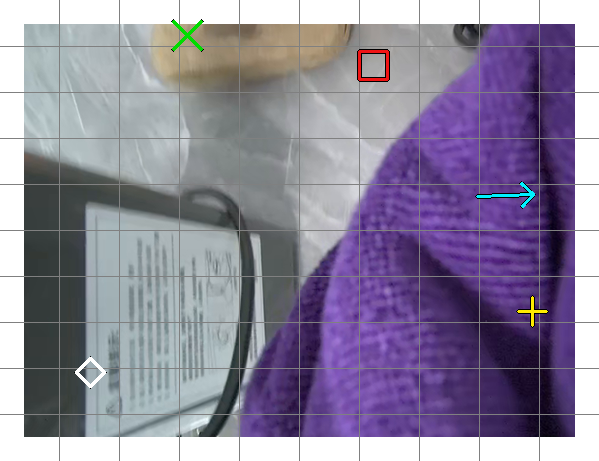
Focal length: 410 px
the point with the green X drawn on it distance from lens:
35.4 cm
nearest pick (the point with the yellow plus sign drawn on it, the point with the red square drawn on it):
the point with the yellow plus sign drawn on it
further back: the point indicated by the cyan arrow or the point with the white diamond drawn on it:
the point with the white diamond drawn on it
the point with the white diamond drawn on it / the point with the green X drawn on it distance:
26.6 cm
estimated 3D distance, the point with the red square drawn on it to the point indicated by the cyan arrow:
28.9 cm
